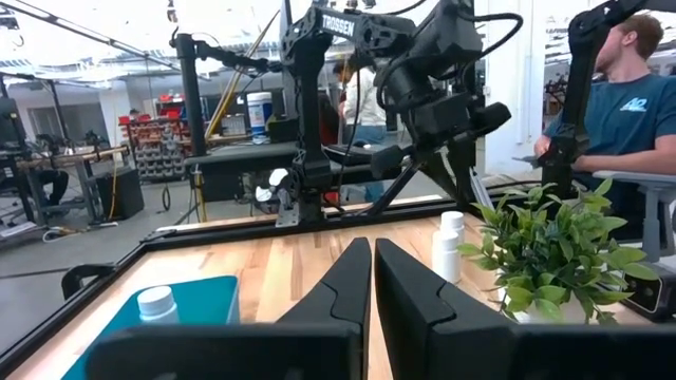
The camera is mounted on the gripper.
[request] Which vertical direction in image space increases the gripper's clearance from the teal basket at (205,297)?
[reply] Up
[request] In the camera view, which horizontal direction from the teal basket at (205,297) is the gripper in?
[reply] Right
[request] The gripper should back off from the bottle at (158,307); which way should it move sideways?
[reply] Right
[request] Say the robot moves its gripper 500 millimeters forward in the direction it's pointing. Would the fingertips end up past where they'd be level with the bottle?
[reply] Yes
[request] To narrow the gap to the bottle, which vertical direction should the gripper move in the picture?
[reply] Down
